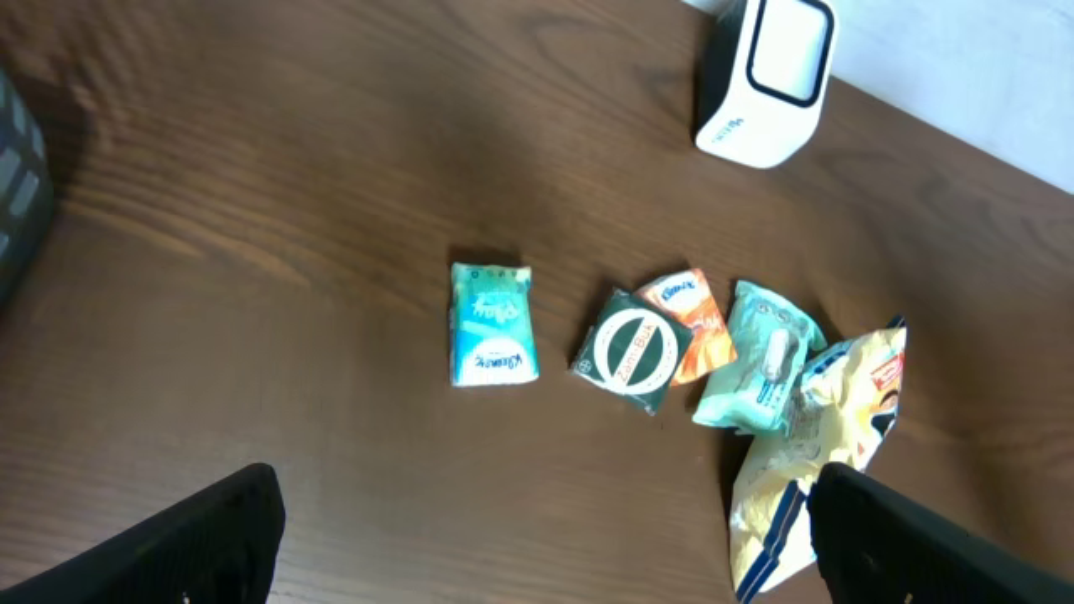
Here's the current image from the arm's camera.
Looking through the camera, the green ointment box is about 35.5 cm away.
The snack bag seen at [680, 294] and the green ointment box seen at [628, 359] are 6.8 cm apart.
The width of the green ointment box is 6.1 cm.
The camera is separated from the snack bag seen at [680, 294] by 38.7 cm.
